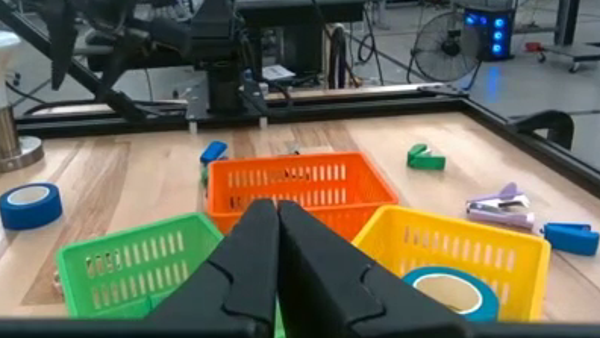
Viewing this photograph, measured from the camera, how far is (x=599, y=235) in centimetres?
43.6

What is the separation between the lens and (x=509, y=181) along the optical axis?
1.863 ft

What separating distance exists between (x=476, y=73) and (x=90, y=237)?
12.179 ft

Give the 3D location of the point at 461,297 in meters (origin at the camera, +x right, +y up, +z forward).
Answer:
(0.104, -0.084, 0.348)

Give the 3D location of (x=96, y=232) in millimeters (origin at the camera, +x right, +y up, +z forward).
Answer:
(-201, -63, 466)

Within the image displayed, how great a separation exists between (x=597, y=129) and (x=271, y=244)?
305.1 cm

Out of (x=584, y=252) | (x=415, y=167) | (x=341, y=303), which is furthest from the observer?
(x=415, y=167)

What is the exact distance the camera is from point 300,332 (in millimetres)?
82

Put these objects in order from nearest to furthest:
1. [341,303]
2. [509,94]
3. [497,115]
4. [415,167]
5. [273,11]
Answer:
[341,303]
[415,167]
[497,115]
[273,11]
[509,94]

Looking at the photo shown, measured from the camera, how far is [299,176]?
1.627 ft

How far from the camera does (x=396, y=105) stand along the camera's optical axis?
787 mm

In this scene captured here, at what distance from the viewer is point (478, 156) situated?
630mm

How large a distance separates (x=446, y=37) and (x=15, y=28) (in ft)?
10.720

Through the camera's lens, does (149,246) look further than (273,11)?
No

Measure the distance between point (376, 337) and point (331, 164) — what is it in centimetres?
44.0

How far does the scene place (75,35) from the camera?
0.471m

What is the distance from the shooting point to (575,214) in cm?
50.3

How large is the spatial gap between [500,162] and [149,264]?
0.429 m

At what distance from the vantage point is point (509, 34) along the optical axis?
3.813 m

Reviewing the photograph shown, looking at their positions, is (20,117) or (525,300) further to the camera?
(20,117)

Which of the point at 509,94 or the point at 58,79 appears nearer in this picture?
the point at 58,79

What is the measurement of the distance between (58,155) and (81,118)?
10.7cm

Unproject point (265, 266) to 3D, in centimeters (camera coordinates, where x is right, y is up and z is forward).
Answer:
(-0.5, -1.4, 7.5)
